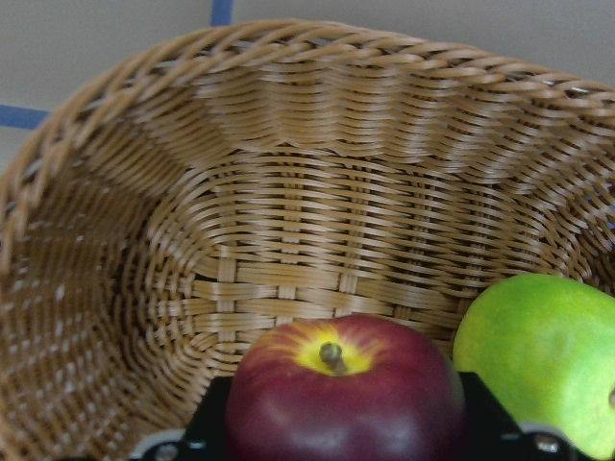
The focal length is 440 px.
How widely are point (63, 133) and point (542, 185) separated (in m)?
0.222

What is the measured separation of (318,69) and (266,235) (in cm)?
8.6

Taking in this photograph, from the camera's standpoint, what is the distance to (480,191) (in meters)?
0.239

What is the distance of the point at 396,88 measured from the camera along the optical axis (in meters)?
0.185

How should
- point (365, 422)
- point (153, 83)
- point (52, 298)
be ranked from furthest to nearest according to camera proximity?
point (52, 298), point (153, 83), point (365, 422)

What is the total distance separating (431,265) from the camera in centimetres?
23.8

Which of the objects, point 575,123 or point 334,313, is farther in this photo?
point 334,313

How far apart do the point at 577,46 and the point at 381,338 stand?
203 mm

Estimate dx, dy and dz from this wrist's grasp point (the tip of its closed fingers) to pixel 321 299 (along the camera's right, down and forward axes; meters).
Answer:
(-0.007, -0.023, 0.070)

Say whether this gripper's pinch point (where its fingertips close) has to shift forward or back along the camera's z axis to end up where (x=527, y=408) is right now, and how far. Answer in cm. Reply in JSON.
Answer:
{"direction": "forward", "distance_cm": 2.4}

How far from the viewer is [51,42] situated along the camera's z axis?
0.678 feet

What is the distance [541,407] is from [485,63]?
141mm

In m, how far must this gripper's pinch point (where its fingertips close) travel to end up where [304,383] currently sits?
0.045

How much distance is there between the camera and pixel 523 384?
186mm

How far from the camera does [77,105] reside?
0.511 feet

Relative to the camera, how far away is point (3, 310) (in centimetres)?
16.0

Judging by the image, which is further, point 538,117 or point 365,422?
point 538,117

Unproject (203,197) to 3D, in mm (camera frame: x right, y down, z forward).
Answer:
(-54, -15, 220)

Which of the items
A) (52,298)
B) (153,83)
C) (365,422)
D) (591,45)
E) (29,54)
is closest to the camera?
(365,422)

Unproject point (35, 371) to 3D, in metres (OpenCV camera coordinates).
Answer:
(-0.111, 0.057, 0.176)

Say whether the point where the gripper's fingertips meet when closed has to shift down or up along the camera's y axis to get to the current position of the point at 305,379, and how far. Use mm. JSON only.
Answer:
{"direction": "up", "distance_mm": 18}

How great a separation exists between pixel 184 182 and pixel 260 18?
0.292 ft

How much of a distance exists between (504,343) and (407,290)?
0.181 ft

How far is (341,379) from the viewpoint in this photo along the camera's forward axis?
0.401 feet

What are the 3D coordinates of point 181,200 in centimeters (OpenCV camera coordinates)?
(-6.5, -1.3, 21.8)

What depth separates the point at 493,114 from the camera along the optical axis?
19.4 cm

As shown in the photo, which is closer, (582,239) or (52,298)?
(52,298)
